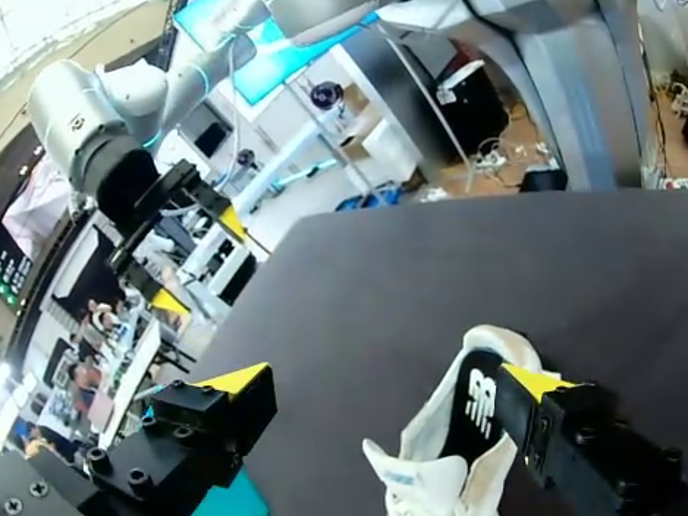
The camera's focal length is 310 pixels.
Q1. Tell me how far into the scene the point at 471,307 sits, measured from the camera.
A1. Around 38.7 cm.

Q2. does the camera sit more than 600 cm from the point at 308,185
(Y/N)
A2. N

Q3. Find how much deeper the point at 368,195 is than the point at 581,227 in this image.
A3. by 204.9 cm

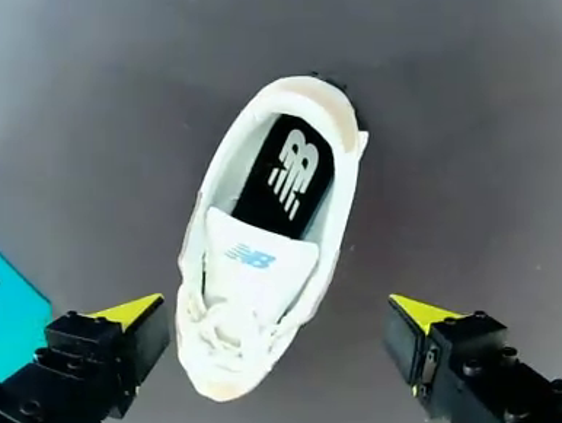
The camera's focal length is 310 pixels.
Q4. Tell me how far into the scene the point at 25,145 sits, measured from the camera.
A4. Around 29.4 cm.

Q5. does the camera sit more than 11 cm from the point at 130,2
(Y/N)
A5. Y

